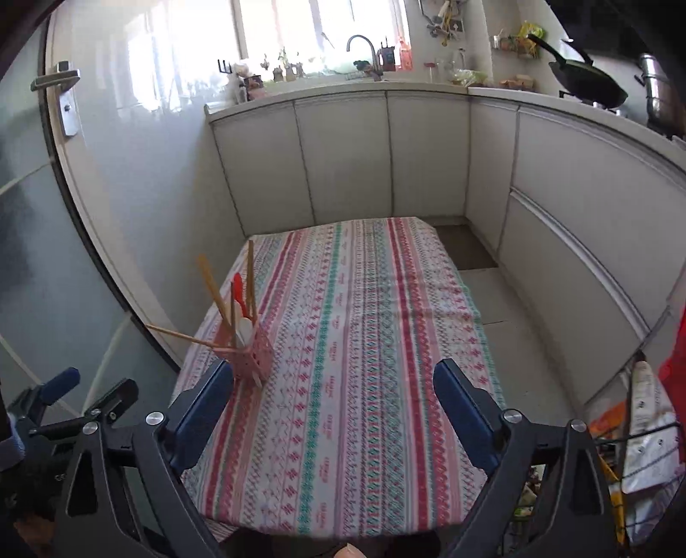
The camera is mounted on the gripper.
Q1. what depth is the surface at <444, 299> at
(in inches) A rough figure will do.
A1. Approximately 21 in.

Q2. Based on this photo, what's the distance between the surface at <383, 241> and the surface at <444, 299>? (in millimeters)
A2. About 271 mm, straight-line.

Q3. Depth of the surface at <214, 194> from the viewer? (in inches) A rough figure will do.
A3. Roughly 41 in.

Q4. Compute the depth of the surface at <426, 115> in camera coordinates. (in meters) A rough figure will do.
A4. The camera is 0.99 m from the surface at <426, 115>.

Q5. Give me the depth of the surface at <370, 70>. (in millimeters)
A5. I'd estimate 1141 mm.

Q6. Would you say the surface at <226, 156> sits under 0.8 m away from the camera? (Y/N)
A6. N

